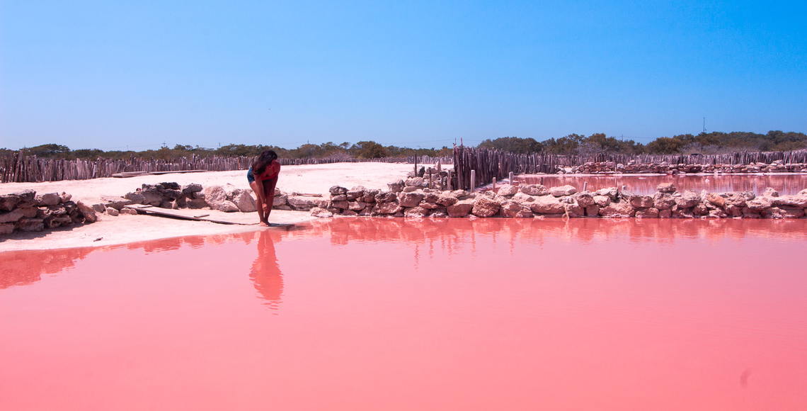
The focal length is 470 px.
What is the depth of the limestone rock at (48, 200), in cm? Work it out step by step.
Edge pixels: (37, 201), (61, 198)
Physical size ≈ 35.8 cm
Apparent size = √((61 − 37)² + (201 − 198)²) = 24 px
Depth = focal length × physical size ÷ apparent size = 470 × 35.8 ÷ 24 = 701.1 cm
